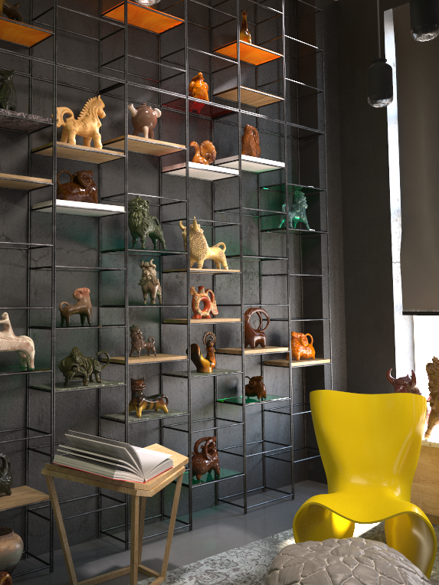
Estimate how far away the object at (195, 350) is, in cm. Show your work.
Opposite edges: (207, 331), (207, 372)
True size ≈ 27.6 cm
Size in pixels = 372 - 331 = 41 px
Focal length ≈ 680 px
Distance = focal length × true size / size in pixels = 680 × 27.6 / 41 = 457.8 cm
